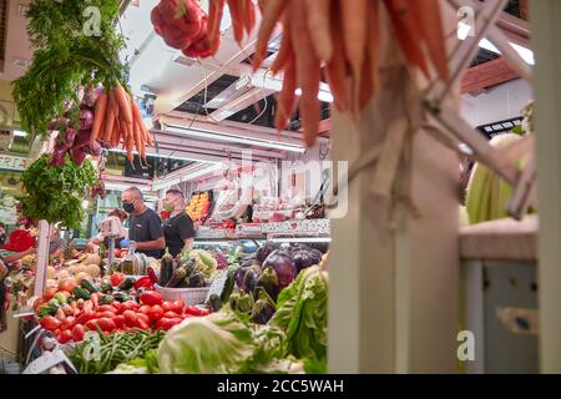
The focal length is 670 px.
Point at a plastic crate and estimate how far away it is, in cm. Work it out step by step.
Location: (183, 293)
Edges: (153, 287), (206, 296)
Size in pixels = √((206 - 153)² + (296 - 287)²) = 54 px
Physical size ≈ 32.3 cm
Distance = focal length · physical size / size in pixels = 670 · 32.3 / 54 = 400.8 cm
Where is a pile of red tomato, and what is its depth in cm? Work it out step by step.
Location: (122, 317)
Edges: (43, 327), (210, 309)
Size in pixels = √((210 - 43)² + (327 - 309)²) = 168 px
Physical size ≈ 87.2 cm
Distance = focal length · physical size / size in pixels = 670 · 87.2 / 168 = 347.8 cm
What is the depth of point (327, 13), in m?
1.869
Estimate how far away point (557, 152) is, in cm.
179.5
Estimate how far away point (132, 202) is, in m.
5.983
